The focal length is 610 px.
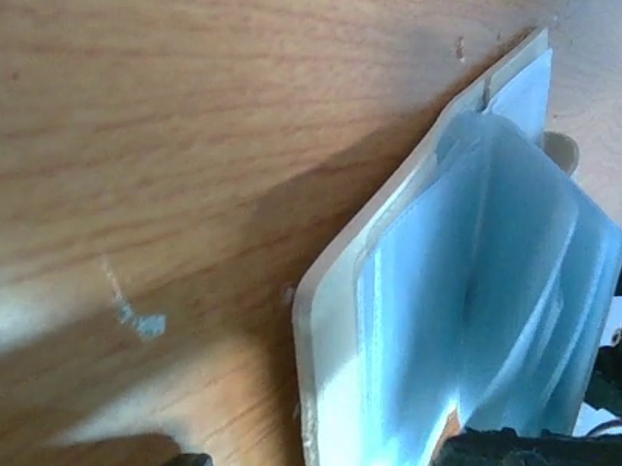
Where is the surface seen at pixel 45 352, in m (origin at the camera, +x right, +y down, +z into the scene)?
(-0.029, 0.013, 0.068)

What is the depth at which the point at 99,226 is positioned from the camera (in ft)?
0.232

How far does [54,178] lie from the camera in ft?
0.212

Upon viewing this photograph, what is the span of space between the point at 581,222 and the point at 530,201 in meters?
0.013

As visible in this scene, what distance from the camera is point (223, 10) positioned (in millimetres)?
79

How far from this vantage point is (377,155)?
0.407 ft

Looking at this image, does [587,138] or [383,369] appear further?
[587,138]

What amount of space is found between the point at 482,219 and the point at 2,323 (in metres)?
0.114

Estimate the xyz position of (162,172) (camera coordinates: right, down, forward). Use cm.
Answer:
(-1.8, -0.7, 7.7)

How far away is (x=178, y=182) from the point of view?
80 mm

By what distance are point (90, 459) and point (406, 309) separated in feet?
0.243

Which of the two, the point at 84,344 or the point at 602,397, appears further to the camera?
the point at 602,397

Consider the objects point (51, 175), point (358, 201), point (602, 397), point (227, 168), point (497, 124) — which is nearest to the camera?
point (51, 175)

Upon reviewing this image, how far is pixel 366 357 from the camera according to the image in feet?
0.397

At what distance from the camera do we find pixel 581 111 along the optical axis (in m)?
0.294

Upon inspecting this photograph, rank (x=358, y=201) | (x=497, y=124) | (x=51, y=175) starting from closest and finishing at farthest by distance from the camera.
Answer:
(x=51, y=175)
(x=358, y=201)
(x=497, y=124)

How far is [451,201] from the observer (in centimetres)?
13.7

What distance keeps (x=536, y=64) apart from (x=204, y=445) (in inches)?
6.03

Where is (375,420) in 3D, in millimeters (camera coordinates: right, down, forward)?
(15, 42, 132)

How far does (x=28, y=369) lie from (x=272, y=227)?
4.4 cm

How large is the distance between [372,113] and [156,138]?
55mm

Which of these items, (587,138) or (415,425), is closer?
(415,425)

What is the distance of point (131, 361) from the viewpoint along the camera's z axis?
7.9 centimetres
